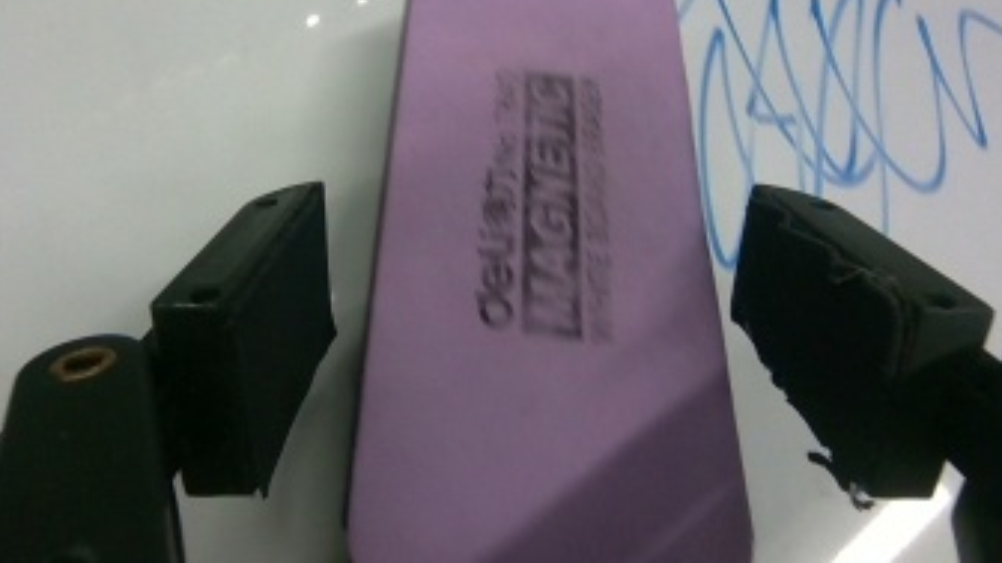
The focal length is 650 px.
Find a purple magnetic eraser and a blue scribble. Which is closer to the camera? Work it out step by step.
Purple magnetic eraser: at (547, 436), depth ≈ 8.6 cm
Blue scribble: at (800, 93), depth ≈ 15.4 cm
Compare the depths: 8.6 < 15.4
Closer to the camera: purple magnetic eraser
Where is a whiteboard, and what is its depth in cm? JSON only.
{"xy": [147, 78], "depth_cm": 13.9}
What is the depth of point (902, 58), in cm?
16.2
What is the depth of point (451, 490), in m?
0.08
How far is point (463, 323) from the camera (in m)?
0.09
